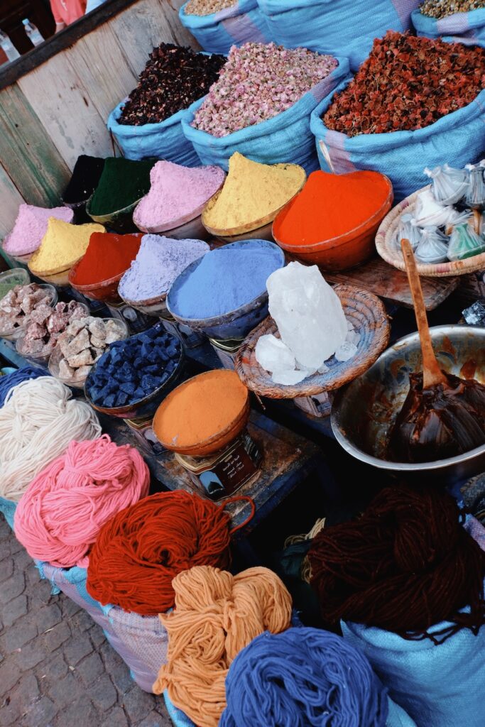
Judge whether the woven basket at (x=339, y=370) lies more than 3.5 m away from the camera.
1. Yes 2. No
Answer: 2
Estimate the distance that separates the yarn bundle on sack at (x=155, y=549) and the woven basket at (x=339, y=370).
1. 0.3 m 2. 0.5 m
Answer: 2
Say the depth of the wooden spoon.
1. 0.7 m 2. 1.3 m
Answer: 2
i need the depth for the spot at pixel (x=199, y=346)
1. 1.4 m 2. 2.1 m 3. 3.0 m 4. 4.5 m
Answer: 2
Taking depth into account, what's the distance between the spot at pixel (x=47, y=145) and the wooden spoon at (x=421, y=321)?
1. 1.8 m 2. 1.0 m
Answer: 1
